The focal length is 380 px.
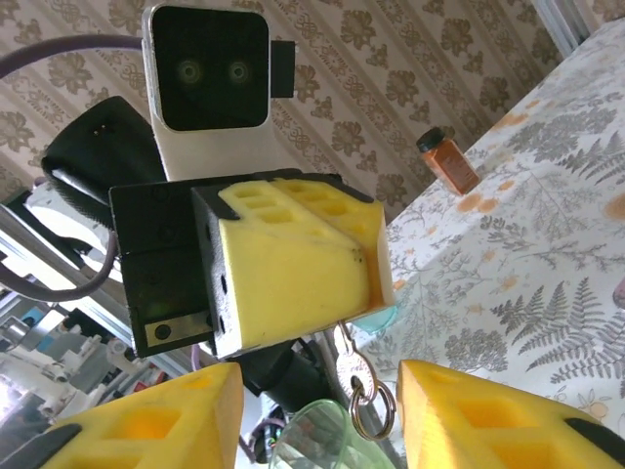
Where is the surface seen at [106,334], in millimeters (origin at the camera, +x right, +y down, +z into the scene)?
(-626, 301, 1134)

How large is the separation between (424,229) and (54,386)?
1.168m

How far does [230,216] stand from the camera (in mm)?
100

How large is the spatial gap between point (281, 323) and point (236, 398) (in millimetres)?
19

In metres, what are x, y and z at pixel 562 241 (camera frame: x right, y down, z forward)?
(0.252, 0.008, 0.387)

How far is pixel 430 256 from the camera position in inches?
21.12

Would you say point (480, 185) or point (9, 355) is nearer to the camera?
point (480, 185)

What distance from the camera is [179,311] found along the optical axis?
14.8cm

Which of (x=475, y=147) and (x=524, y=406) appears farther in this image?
(x=475, y=147)

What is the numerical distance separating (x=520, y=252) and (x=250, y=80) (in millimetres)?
378

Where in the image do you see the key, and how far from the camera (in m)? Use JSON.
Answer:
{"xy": [350, 368], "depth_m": 0.102}

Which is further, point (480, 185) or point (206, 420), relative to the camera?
point (480, 185)

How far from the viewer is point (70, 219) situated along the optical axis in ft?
1.111

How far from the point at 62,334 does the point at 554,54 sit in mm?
1423

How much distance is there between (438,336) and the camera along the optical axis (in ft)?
1.354

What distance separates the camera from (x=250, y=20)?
5.36 inches

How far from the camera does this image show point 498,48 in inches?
29.22

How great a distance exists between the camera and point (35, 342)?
80.8 centimetres
